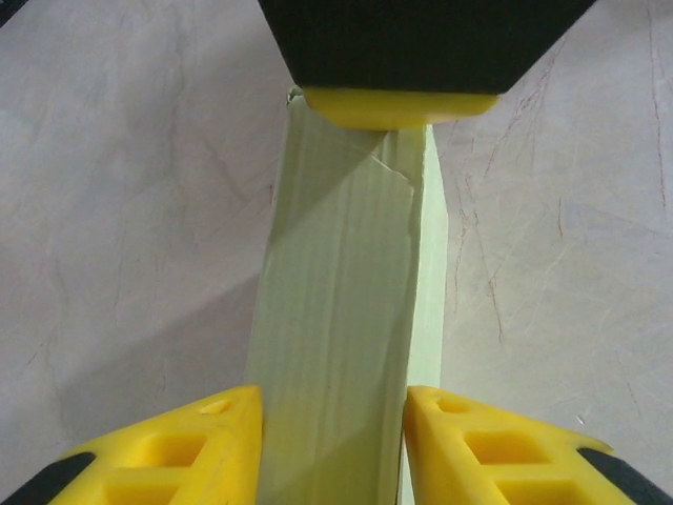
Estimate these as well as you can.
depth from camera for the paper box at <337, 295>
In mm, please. 96 millimetres
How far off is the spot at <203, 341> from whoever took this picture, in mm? 228 millimetres
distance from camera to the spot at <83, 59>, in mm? 352 millimetres
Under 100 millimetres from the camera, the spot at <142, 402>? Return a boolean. False
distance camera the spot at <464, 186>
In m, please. 0.198 metres
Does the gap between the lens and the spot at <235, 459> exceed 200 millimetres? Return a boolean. False
